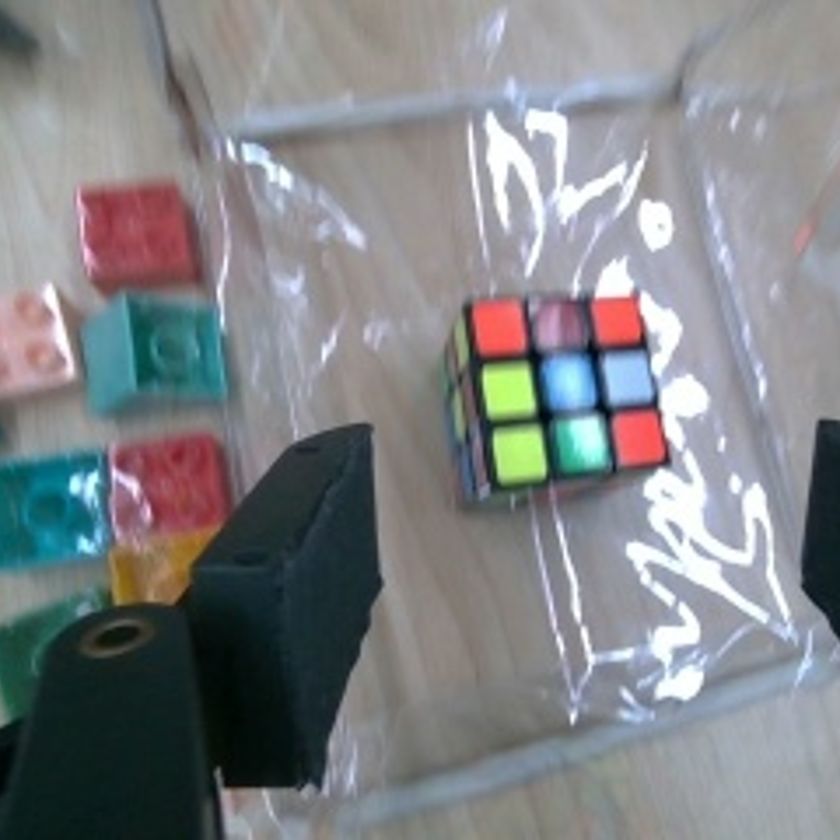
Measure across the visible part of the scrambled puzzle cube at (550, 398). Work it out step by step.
Physical size ~ 5.6 cm
Endpoints: (534, 298), (565, 484)
Size in pixels = sqrt((565 - 534)**2 + (484 - 298)**2) = 189 px
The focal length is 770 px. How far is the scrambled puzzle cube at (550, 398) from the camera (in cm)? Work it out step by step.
Depth = focal length * physical size / size in pixels = 770 * 5.6 / 189 = 22.8 cm
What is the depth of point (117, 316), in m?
0.229
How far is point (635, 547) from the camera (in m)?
0.275
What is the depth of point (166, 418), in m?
0.254
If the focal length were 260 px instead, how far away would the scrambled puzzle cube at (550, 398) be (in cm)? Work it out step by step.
Depth = focal length * physical size / size in pixels = 260 * 5.6 / 189 = 7.7 cm
